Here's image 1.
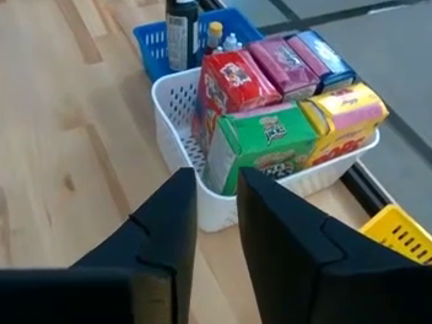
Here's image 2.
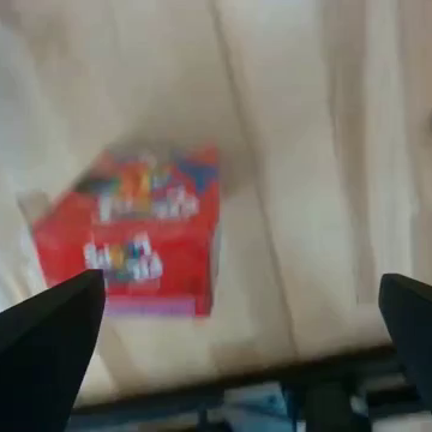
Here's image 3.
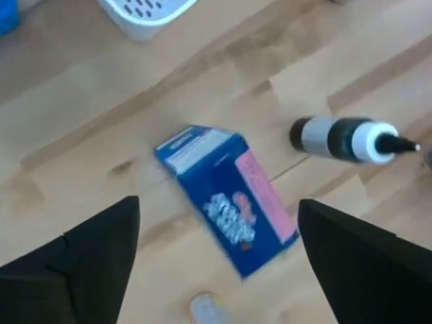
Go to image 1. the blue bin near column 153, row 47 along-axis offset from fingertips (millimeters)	409
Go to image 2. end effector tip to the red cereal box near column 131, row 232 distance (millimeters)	57
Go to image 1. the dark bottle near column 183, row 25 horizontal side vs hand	left
